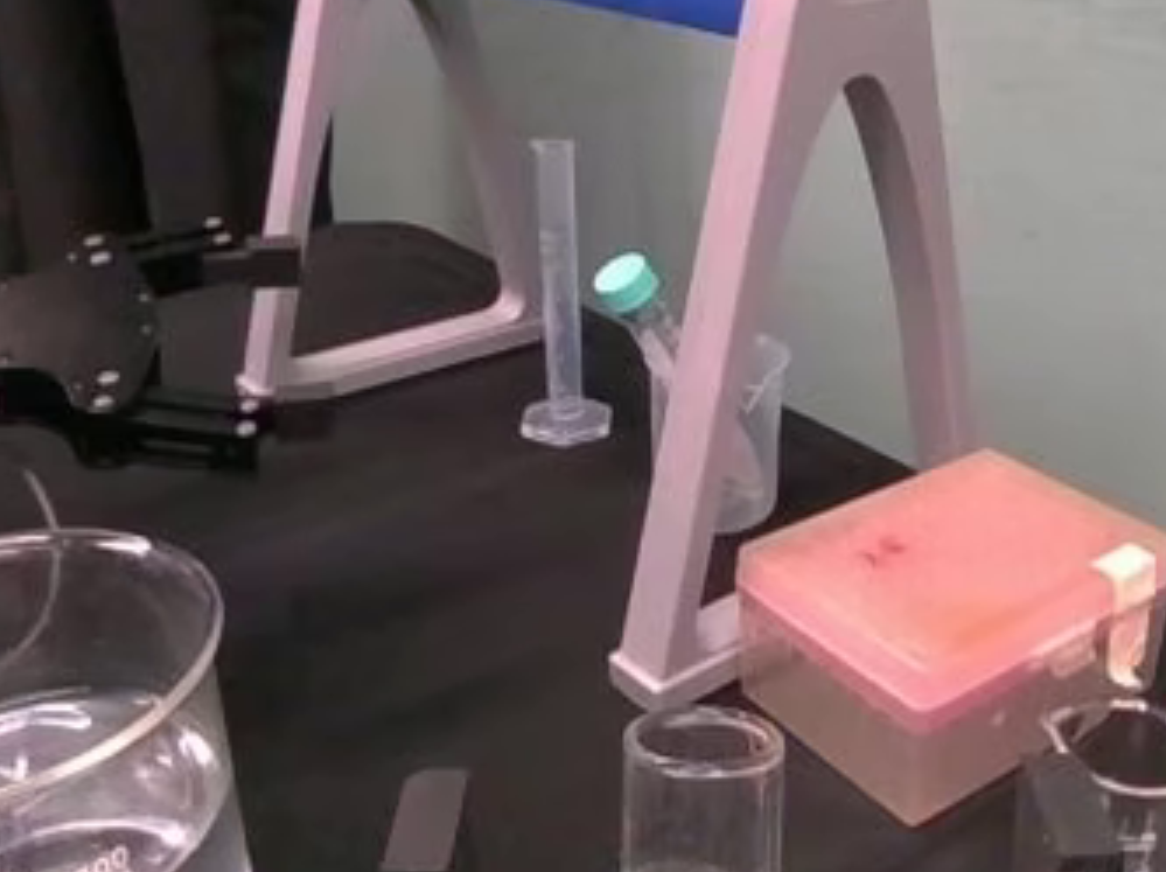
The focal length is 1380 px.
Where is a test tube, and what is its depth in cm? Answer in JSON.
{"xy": [561, 421], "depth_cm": 62.1}
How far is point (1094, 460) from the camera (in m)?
0.848
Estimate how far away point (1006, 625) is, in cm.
39.4
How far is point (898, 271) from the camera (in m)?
0.476
